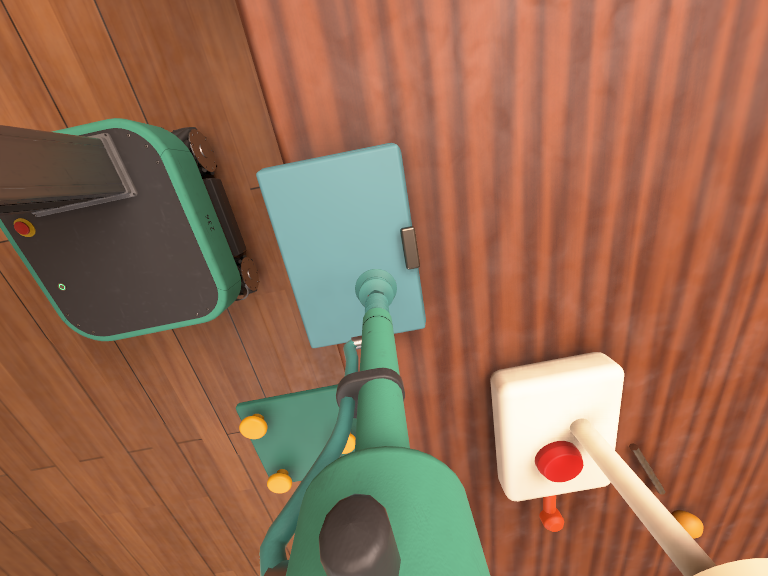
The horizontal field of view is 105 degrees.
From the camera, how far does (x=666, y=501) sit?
0.527 m

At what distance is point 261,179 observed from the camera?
0.274 metres

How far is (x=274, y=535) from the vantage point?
0.075 metres

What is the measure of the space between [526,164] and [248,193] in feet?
3.043

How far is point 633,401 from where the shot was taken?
0.440 m

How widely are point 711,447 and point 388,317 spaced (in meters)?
0.666

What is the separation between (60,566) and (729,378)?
2.987 m

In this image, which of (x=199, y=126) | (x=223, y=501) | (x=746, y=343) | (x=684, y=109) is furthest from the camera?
(x=223, y=501)

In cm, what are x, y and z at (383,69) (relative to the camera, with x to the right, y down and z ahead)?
(0.0, -20.8, 28.0)

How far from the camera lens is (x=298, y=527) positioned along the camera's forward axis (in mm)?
66

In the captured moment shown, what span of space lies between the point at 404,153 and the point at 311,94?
0.346ft

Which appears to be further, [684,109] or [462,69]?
[684,109]

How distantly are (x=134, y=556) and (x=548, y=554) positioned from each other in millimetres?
2250

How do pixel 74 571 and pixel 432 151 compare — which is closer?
pixel 432 151

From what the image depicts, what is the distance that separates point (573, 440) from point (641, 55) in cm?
44.4

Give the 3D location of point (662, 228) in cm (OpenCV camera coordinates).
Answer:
(32.9, -7.0, 34.7)

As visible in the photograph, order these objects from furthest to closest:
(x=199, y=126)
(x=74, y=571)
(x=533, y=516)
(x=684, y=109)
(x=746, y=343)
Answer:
1. (x=74, y=571)
2. (x=199, y=126)
3. (x=533, y=516)
4. (x=746, y=343)
5. (x=684, y=109)

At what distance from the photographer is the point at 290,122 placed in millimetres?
293

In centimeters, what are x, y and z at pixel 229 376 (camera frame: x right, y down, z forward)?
(-65.5, 37.5, 124.6)

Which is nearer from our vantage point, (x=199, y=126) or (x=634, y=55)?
(x=634, y=55)

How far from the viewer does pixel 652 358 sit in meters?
0.414

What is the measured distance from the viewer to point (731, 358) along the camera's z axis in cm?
41.9

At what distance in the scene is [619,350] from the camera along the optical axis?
1.333 feet
